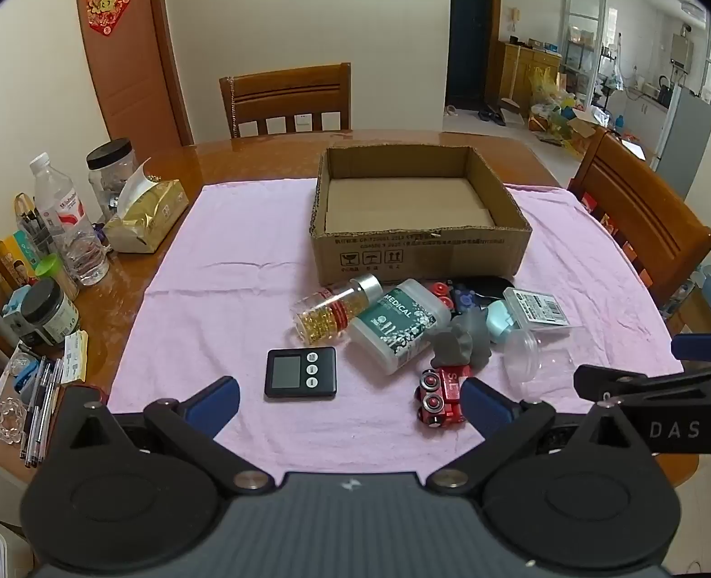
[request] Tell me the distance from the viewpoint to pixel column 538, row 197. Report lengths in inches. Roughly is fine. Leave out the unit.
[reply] 21
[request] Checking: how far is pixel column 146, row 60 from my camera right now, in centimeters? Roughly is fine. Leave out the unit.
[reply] 140
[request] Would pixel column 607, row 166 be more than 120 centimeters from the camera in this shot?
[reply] no
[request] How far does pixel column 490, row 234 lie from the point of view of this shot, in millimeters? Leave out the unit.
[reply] 348
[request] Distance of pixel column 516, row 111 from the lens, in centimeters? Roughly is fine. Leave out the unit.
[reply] 315
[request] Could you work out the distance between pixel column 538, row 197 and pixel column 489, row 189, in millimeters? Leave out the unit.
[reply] 157
